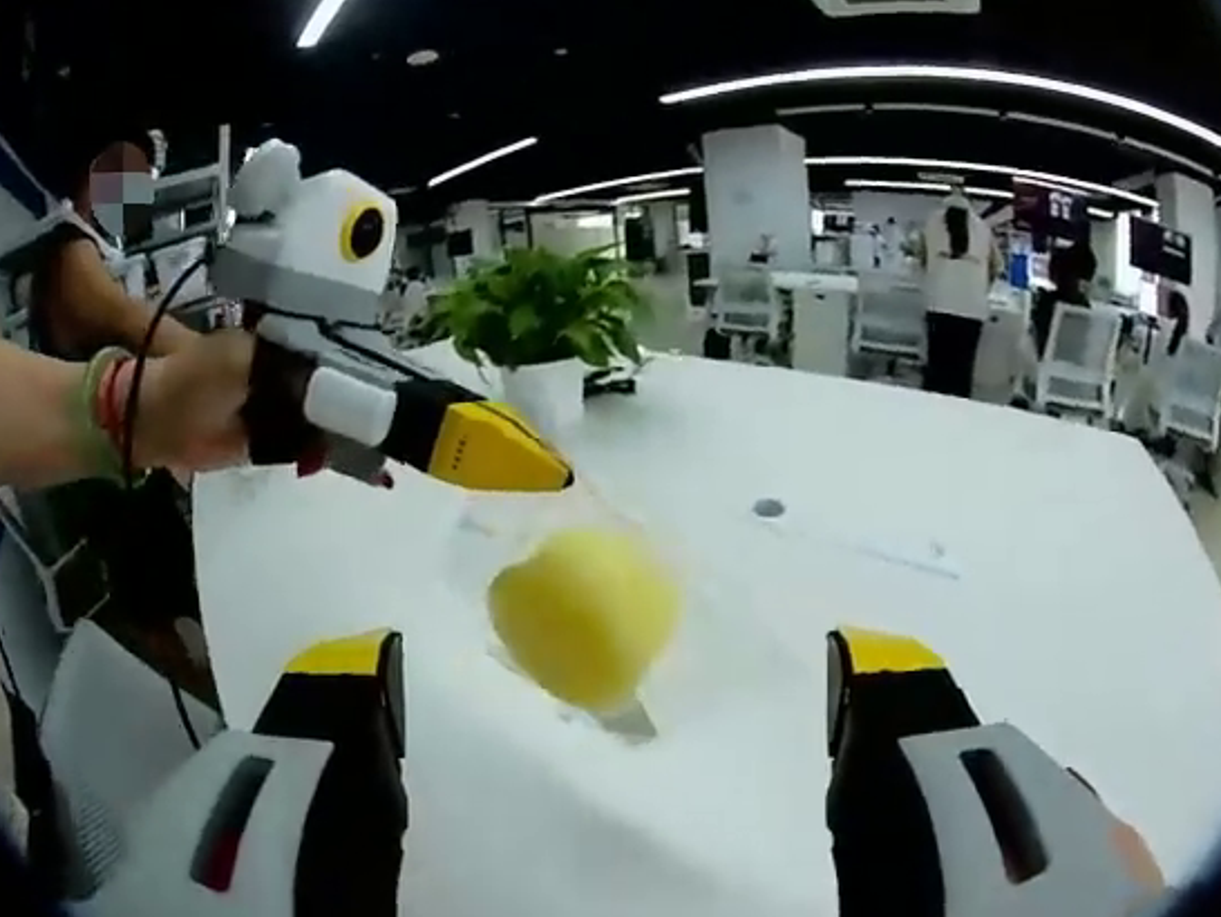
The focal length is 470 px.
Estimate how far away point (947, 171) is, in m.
4.236
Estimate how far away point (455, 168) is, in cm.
503.3
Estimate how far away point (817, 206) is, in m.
5.258
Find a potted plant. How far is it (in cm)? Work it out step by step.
Location: (544, 314)
Opposite edges: (499, 365), (614, 258)
Span in the image = √((614 − 499)² + (365 − 258)²) = 157 px
True span ≈ 26.7 cm
Depth = focal length × true span ÷ span in the image = 470 × 26.7 ÷ 157 = 79.9 cm
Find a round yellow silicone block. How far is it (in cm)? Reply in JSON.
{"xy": [589, 611], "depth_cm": 16.5}
